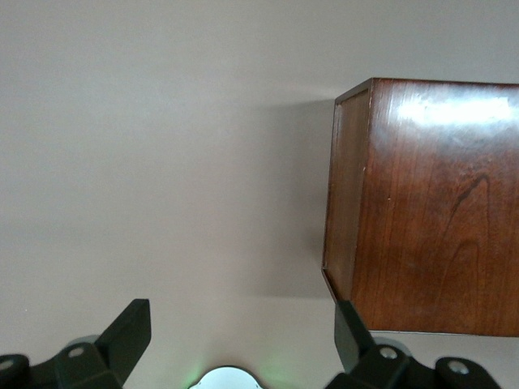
[request] How far does the hand have to reach forward to get level with the box at pixel (430, 211)?
1) 1053 millimeters
2) 252 millimeters
3) 123 millimeters
4) 515 millimeters
[reply] 2
[request] How far must I translate sideways so my jaws align with the box at pixel (430, 211)?
1) 232 millimeters to the left
2) 232 millimeters to the right
[reply] 2
[request] Please report the up or down distance, in the wrist camera image, between the gripper's pointing line and the box at pixel (430, 211).
1) 23 millimeters up
2) 23 millimeters down
[reply] 1
